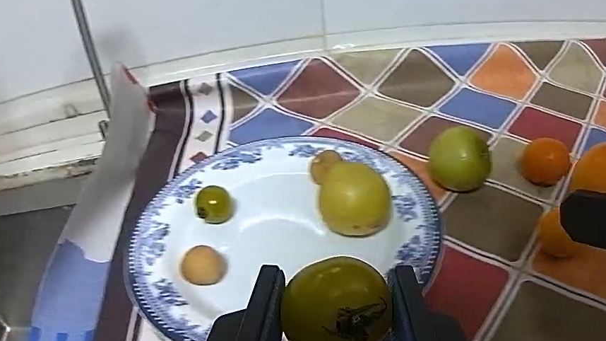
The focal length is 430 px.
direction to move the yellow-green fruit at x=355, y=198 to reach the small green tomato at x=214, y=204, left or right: left
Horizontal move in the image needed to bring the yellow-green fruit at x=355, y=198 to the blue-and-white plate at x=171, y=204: left.
